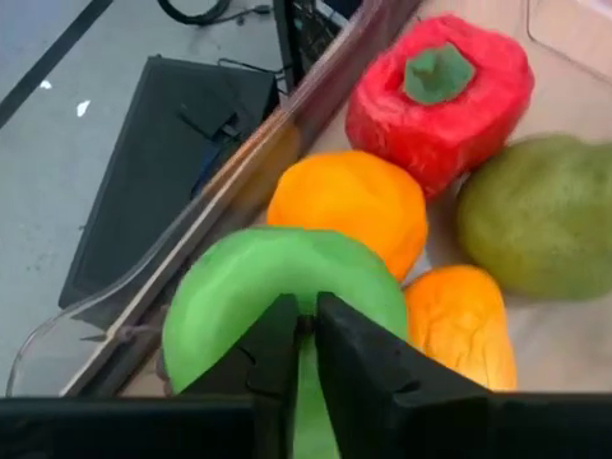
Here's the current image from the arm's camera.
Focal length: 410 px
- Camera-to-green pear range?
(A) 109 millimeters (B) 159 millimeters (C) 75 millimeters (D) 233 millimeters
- B
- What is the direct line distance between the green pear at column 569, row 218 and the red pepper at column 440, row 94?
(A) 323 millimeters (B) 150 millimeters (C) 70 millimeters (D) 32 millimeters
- C
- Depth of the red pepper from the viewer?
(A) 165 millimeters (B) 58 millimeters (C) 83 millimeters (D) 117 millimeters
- A
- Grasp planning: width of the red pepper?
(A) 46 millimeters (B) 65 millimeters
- B
